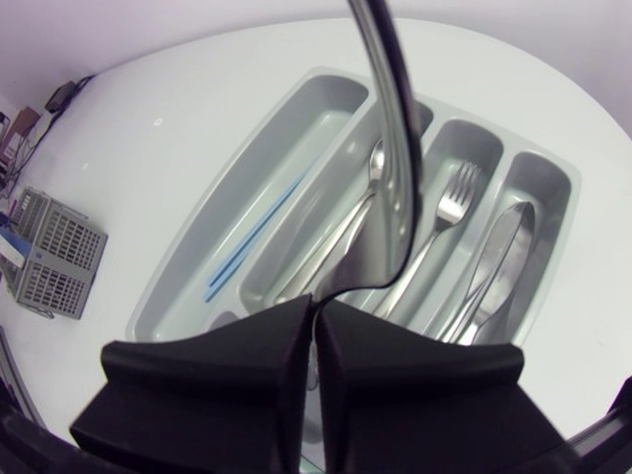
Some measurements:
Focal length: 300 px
Looking at this photo, what's the depth of the surface at (524, 163)?
1. 41 cm
2. 87 cm
3. 20 cm
4. 9 cm
3
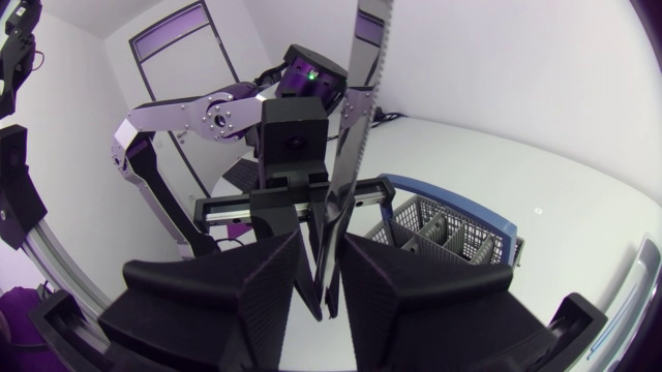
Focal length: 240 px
Looking at this photo, what's the depth of the surface at (126, 200)?
1. 88 cm
2. 244 cm
3. 406 cm
4. 146 cm
4
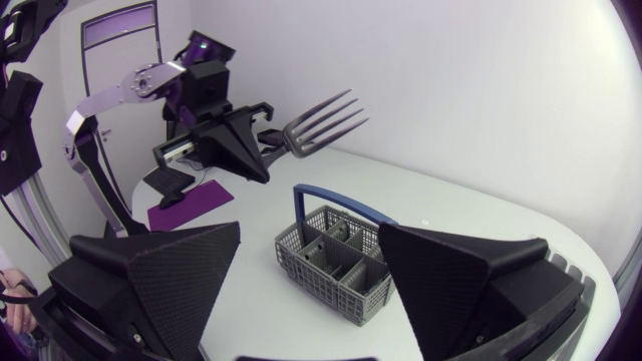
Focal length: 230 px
Looking at this photo, what's the depth of the surface at (416, 191)?
1. 103 cm
2. 149 cm
3. 71 cm
3
